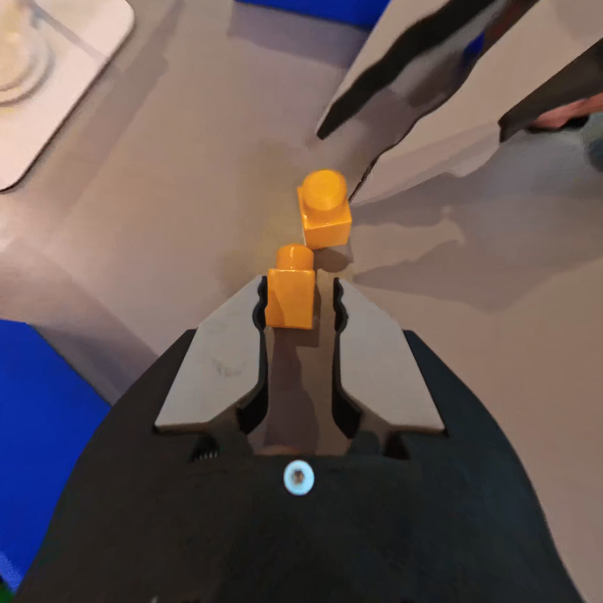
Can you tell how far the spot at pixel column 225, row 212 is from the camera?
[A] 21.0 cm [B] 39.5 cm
A
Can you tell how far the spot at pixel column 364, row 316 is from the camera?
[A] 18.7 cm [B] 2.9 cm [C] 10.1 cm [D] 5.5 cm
C
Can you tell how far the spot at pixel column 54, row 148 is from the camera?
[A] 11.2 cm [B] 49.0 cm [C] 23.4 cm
C
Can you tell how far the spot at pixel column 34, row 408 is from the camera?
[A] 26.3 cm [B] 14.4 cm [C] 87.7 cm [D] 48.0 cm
B
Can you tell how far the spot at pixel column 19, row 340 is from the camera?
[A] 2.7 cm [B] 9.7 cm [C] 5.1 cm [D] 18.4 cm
D
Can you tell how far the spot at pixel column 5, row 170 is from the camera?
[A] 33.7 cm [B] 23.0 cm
B
